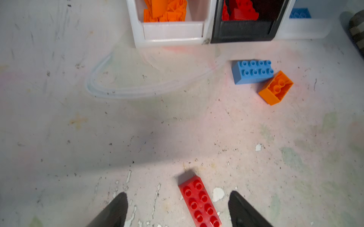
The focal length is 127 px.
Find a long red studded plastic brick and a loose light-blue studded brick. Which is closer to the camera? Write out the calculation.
Long red studded plastic brick: pixel (198, 202), depth ≈ 16.8 cm
Loose light-blue studded brick: pixel (252, 72), depth ≈ 21.6 cm
Comparison: 16.8 < 21.6
Closer to the camera: long red studded plastic brick
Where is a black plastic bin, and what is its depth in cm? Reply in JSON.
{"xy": [242, 32], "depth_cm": 21.2}
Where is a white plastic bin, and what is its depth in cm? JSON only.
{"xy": [174, 32], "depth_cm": 19.0}
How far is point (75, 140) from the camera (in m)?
0.178
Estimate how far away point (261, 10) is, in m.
0.232
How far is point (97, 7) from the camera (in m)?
0.225
